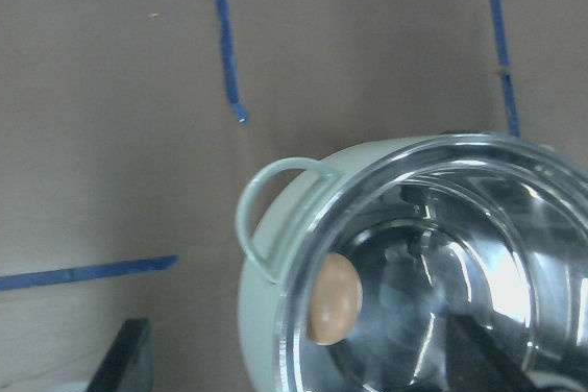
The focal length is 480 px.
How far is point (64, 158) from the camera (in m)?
0.389
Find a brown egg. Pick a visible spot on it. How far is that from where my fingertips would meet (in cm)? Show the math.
Where the fingertips would meet: pixel (294, 329), depth ≈ 16.0 cm
Brown egg: pixel (336, 295), depth ≈ 32.8 cm
Forward = object depth − fingertip depth = 32.8 − 16.0 = 16.8 cm
Right of the fingertips ≈ 4.1 cm
Down from the fingertips ≈ 3.8 cm
Straight-line distance = √(forward² + right² + down²) = √(16.8² + 4.1² + 3.8²) = 17.7 cm
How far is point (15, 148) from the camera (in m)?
0.384
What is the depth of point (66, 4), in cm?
39.1
